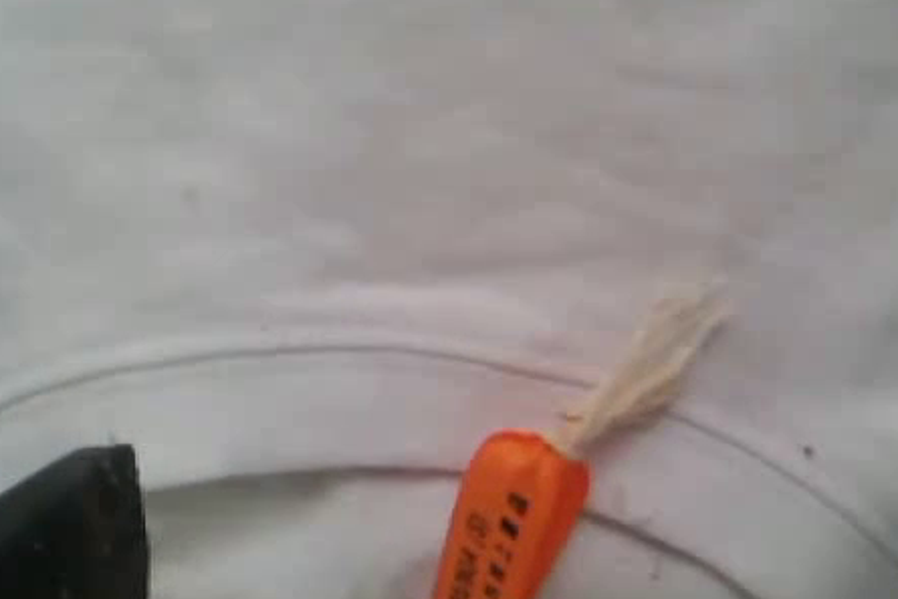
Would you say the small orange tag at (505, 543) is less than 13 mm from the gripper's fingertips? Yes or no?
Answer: No.
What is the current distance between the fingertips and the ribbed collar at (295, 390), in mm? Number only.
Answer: 50
